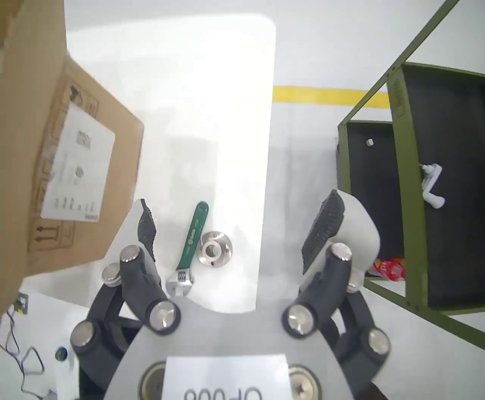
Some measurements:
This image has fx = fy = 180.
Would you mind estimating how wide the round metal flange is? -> 0.056 m
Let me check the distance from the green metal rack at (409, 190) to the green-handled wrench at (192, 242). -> 0.528 m
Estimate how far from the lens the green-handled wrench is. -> 0.286 m
